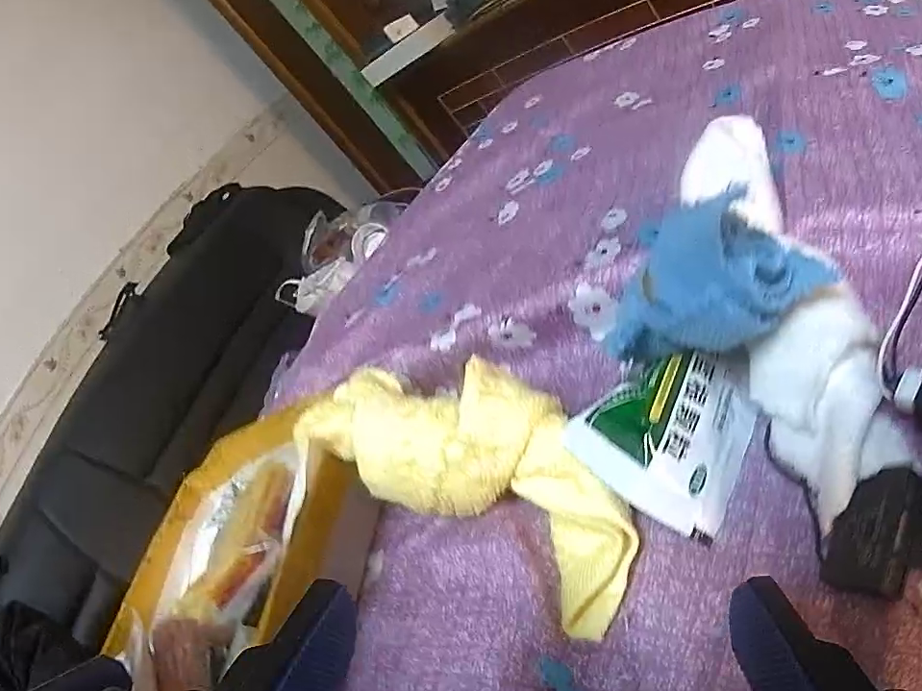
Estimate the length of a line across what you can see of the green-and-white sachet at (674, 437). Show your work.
Real span: about 5.2 cm
Opposite edges: (590, 406), (743, 462)
Span in the image = sqrt((743 - 590)^2 + (462 - 406)^2) = 163 px
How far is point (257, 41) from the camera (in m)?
1.084
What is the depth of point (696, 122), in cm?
33.7
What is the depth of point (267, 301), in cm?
107.4
